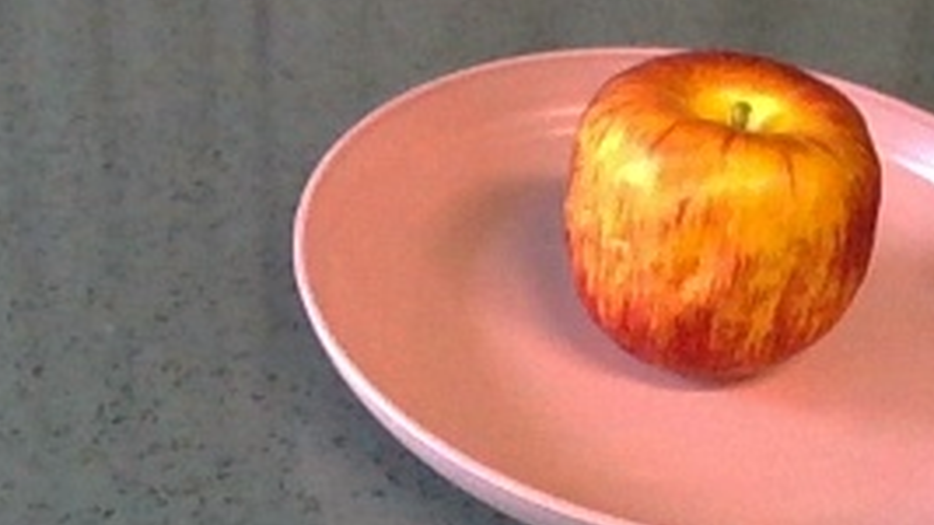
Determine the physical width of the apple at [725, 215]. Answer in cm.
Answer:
6.6
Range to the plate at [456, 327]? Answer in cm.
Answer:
33.9
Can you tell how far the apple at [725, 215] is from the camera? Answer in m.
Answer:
0.289
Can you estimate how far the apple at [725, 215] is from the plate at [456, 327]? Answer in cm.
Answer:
7.8
